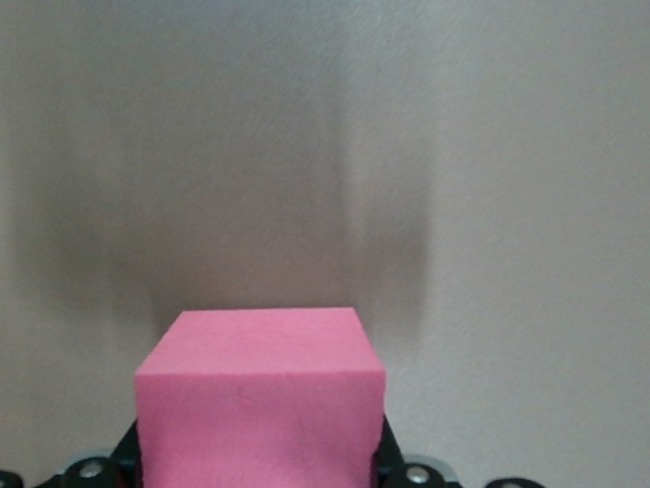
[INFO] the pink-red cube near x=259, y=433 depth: 11.9 cm
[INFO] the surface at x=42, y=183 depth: 17.2 cm
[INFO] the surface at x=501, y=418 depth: 18.9 cm
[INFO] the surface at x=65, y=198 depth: 17.3 cm
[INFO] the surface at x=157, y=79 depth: 17.0 cm
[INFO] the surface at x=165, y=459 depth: 11.8 cm
